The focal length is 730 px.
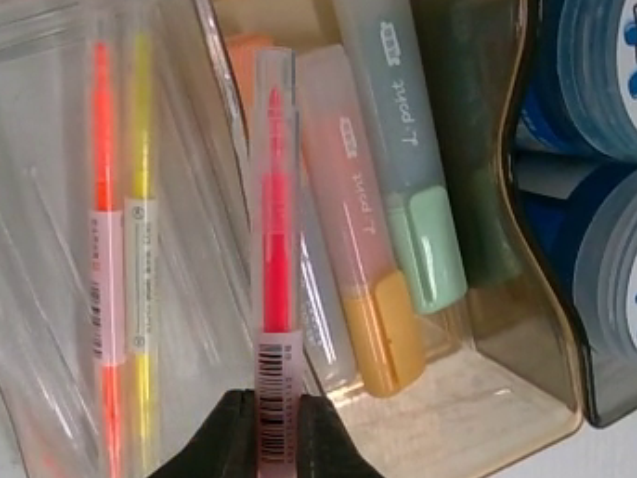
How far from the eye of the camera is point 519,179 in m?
0.248

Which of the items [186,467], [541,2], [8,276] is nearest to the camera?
[186,467]

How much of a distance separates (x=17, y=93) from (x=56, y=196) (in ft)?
0.099

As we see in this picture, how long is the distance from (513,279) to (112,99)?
134 millimetres

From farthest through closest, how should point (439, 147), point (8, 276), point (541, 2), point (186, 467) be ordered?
point (439, 147), point (8, 276), point (541, 2), point (186, 467)

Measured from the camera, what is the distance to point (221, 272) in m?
0.240

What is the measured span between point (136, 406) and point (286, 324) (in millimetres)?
111

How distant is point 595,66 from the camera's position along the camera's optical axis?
19.0 cm

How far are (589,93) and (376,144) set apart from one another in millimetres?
66

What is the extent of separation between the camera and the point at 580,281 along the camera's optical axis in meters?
0.212

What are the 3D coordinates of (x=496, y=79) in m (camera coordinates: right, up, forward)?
(0.050, 0.044, 0.209)

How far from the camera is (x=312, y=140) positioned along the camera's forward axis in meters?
0.225

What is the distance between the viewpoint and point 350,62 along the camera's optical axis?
227 millimetres

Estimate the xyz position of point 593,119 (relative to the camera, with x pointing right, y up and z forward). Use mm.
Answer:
(73, 31, 199)

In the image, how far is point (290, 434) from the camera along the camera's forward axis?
12.6 cm

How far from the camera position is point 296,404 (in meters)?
0.133

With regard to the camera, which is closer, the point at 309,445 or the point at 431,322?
the point at 309,445

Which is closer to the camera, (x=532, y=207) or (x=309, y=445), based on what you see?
(x=309, y=445)

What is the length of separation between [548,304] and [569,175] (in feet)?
0.141

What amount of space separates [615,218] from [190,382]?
14.3 cm

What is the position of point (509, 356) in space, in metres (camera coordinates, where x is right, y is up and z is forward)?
(0.066, -0.041, 0.250)

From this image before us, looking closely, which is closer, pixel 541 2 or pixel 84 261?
pixel 541 2

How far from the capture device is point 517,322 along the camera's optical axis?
0.237 metres
